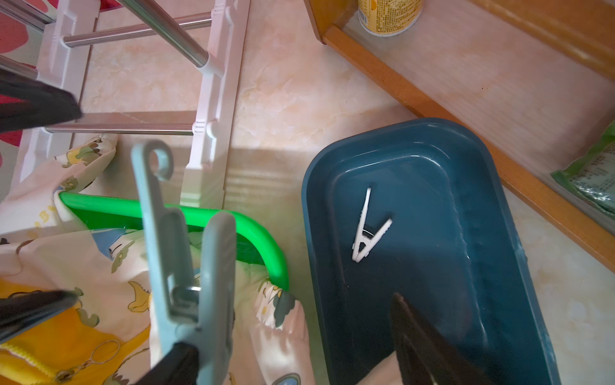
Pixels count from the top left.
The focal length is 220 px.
whats the distance gripper tips -> the dark blue tray at (447, 255)
In meters, please.
0.198 m
Looking at the image, does the white clothespin at (368, 241) sit to the right of the end effector? Return a boolean.
true
Quick one: lateral offset from the jaws to the teal clothespin at (206, 324) in meters?
0.033 m to the left
Going 0.2 m along the direction the fingers point: short of the white clothespin at (368, 241) still? Return a boolean.
false
